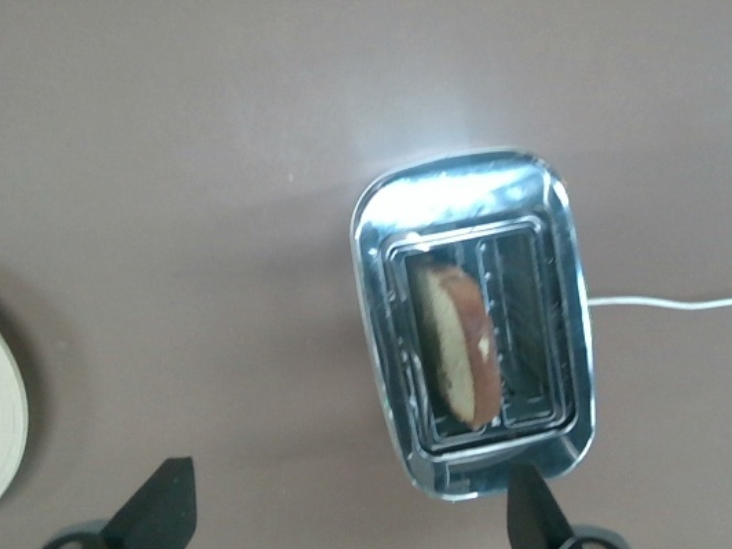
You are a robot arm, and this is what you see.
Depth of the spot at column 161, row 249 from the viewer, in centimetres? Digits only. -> 54.4
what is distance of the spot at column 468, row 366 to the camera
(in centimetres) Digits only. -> 32.5
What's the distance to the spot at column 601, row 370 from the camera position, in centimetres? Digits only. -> 56.4
